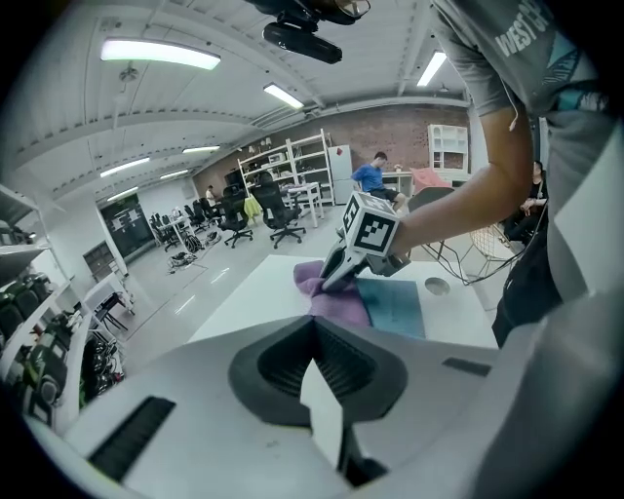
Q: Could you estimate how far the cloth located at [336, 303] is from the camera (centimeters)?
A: 26.5
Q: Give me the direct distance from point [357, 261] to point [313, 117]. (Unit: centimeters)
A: 458.3
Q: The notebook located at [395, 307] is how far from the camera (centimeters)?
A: 25.1
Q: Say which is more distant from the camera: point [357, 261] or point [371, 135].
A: point [371, 135]
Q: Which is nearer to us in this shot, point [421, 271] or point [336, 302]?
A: point [336, 302]
